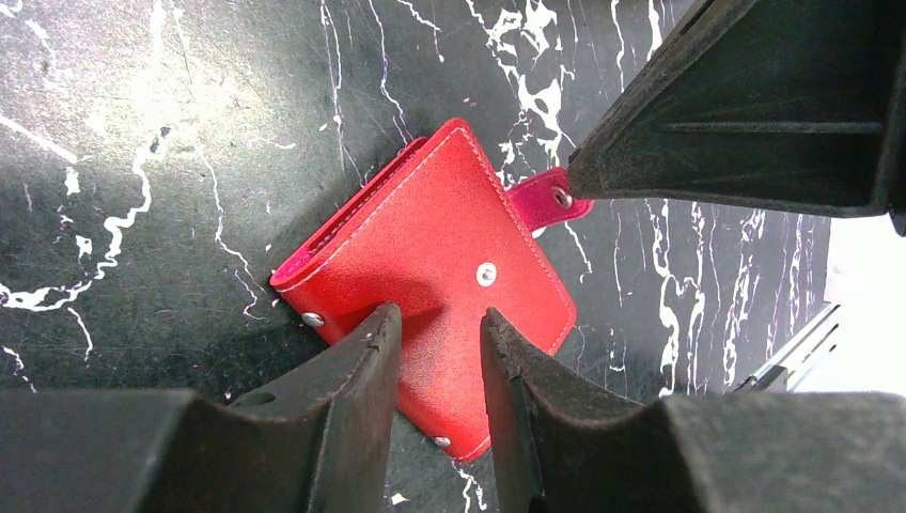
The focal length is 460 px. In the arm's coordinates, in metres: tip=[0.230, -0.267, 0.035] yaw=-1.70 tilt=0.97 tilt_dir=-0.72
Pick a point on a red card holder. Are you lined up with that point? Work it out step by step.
Red card holder: pixel (425, 246)
Spot straight below the gripper: (424, 311)
Offset right in the image ≈ -0.001 m
Offset up in the image ≈ 0.022 m
Image right, in the arm's axes = (cos(yaw), sin(yaw)) = (cos(-1.70), sin(-1.70)) = (-0.129, -0.992)
Image up, in the arm's axes = (-sin(yaw), cos(yaw)) = (0.992, -0.129)
Move = offset right × image right + offset up × image up = -0.001 × (-0.129, -0.992) + 0.022 × (0.992, -0.129) = (0.022, -0.002) m
New position = tip + move = (0.230, -0.267) + (0.022, -0.002) = (0.252, -0.269) m
Distance to move = √(0.022² + (-0.002)²) = 0.022 m
Lined up (within 0.02 m)? 0.022 ≥ 0.02, so no
